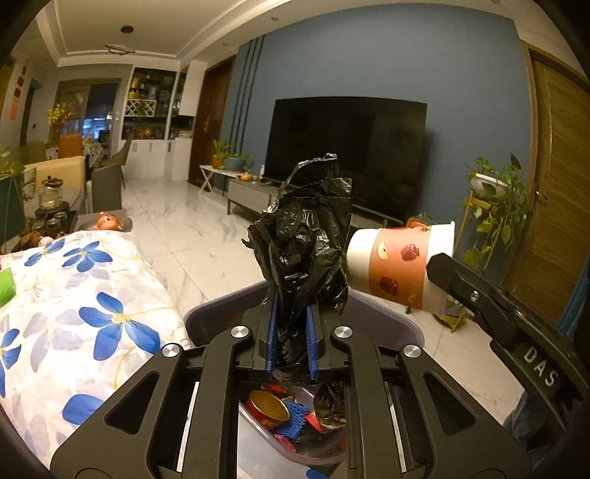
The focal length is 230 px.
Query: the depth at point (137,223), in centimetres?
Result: 175.3 centimetres
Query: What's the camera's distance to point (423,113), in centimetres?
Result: 108.6 centimetres
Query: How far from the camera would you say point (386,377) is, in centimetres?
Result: 6.1 centimetres
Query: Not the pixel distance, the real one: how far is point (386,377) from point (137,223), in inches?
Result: 88.9 inches
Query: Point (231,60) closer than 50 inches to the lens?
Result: no
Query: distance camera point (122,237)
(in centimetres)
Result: 31.5 centimetres
